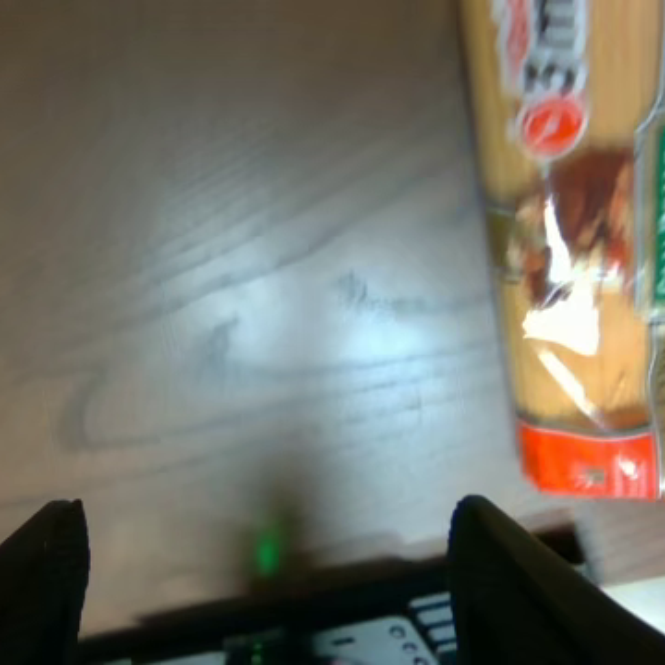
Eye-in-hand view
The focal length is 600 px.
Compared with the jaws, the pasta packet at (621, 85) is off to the right.
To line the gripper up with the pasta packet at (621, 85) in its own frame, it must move 2.5 inches up.
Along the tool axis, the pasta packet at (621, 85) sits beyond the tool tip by 4.4 inches.
